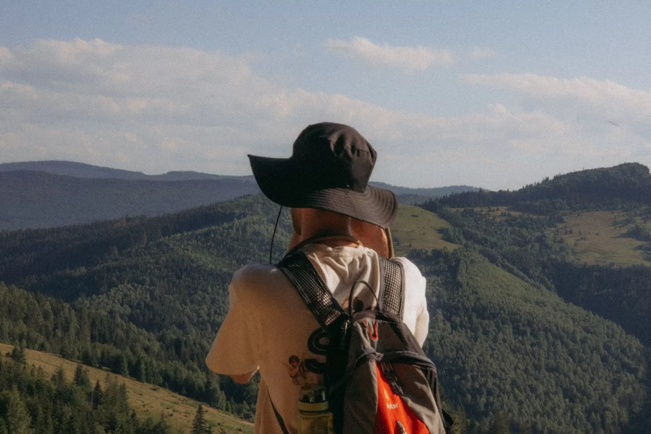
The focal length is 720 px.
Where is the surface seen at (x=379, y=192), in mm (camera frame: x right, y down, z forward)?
(276, -125, 3661)

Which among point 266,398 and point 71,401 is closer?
point 266,398

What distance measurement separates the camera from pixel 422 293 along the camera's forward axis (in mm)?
3472

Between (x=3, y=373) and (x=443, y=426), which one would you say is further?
(x=3, y=373)

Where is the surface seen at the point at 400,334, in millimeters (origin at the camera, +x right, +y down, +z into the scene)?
(316, 493, 3024)

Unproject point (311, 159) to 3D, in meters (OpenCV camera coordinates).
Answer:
(-0.06, -0.26, 3.25)

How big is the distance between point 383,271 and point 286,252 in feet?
1.49

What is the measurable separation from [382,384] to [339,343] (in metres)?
0.24

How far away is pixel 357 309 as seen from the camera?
3107 mm

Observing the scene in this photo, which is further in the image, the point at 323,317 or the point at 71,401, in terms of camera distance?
the point at 71,401

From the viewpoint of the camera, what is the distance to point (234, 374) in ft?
11.0

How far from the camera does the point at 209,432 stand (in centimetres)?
7924

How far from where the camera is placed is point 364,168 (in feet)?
10.9

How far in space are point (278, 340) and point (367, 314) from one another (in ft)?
1.29

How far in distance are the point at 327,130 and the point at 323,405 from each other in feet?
3.96

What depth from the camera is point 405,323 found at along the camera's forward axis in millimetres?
3156

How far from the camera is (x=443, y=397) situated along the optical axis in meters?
3.39

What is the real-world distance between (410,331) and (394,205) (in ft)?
2.38

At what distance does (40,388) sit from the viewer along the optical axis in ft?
257

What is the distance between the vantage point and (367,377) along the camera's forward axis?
2.84 meters

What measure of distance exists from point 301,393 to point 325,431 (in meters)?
0.19
